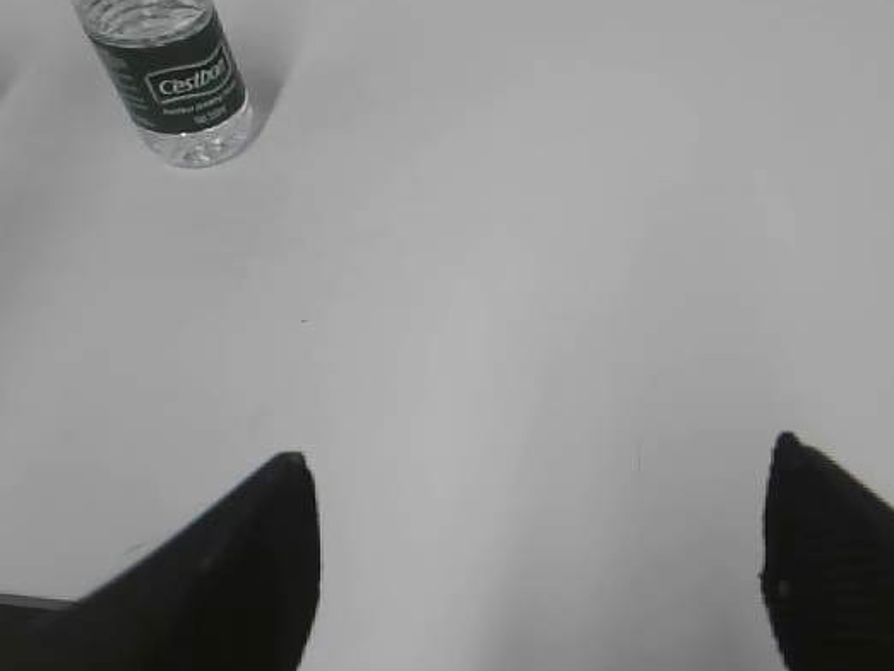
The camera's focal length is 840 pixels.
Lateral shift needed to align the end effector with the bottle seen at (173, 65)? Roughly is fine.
From here, 17 cm left.
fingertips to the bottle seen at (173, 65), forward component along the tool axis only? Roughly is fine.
32 cm in the pointing direction.
